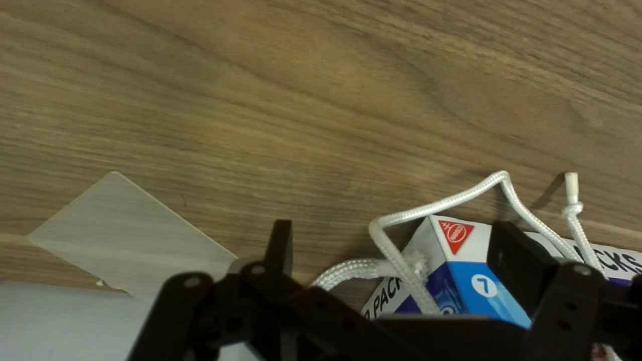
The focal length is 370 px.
In camera coordinates, the box at <481, 286> has a depth of 21.0 centimeters.
The point at <538, 247> appears at a camera distance of 13.2 centimeters.
The camera's distance to the point at <573, 276> comes out to 11.2 centimeters.
The depth of the point at <194, 149> is 21.1 centimeters.
Relative to the camera, the point at <275, 41> sits at a depth of 17.6 centimeters.
A string stretched from the box at <481, 286> to the point at <538, 247> would measure 8.7 centimeters.
